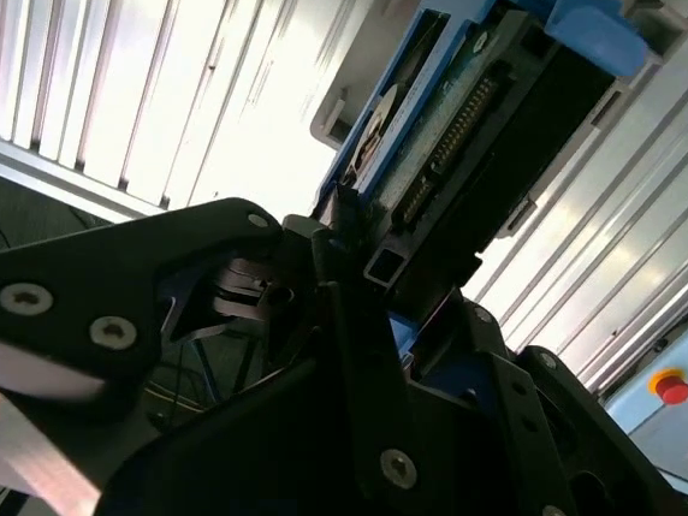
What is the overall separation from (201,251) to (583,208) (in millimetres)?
430

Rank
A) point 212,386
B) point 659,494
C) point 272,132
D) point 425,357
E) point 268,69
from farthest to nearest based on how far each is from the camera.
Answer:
point 212,386 > point 272,132 > point 268,69 > point 425,357 > point 659,494

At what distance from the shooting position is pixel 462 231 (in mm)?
108

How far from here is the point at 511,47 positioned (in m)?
0.092

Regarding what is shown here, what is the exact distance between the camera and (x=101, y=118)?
1.358 feet

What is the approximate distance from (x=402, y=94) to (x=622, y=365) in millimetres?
494

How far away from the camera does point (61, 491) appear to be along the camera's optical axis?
6.2 cm

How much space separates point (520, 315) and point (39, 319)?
49.4 cm

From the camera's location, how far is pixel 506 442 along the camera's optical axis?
0.080m

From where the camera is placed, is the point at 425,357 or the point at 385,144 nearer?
the point at 425,357

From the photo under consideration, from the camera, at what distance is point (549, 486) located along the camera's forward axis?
0.074 metres

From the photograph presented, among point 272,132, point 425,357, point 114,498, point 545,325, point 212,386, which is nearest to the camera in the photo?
point 114,498

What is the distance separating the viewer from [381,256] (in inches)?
4.42

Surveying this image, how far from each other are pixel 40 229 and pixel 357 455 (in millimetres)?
1607

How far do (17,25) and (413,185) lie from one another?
1.374 feet

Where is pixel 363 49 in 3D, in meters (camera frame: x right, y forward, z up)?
(0.015, 0.372, 0.162)

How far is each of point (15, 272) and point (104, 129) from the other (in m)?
0.401

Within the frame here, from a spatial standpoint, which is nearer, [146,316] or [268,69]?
[146,316]

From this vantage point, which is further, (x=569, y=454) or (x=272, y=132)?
(x=272, y=132)

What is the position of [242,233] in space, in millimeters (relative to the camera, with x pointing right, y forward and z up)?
(-22, 102, 5)

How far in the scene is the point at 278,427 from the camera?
0.070 metres

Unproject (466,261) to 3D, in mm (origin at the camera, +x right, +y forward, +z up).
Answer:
(29, 112, -1)

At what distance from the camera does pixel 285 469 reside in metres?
0.065
